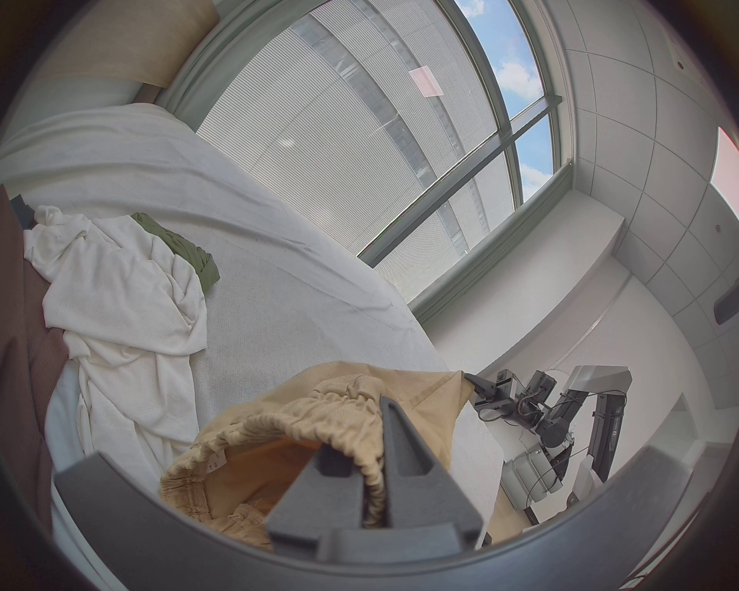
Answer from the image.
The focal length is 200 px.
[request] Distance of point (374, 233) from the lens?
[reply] In this image, the depth of point (374, 233) is roughly 1.45 metres.
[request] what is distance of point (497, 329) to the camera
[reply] The distance between the lens and point (497, 329) is 1.73 metres.
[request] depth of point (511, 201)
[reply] In camera coordinates, point (511, 201) has a depth of 1.67 metres.
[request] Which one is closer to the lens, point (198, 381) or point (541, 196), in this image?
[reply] Of point (198, 381) and point (541, 196), the camera is closer to point (198, 381).
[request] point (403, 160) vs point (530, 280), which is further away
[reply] Ranking point (403, 160) and point (530, 280) by depth, the farther comes out as point (530, 280).
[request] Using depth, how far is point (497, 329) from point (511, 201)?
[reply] Point (497, 329) and point (511, 201) are 1.33 metres apart.
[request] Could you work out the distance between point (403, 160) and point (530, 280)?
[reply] Straight-line distance, point (403, 160) to point (530, 280): 1.66 metres.
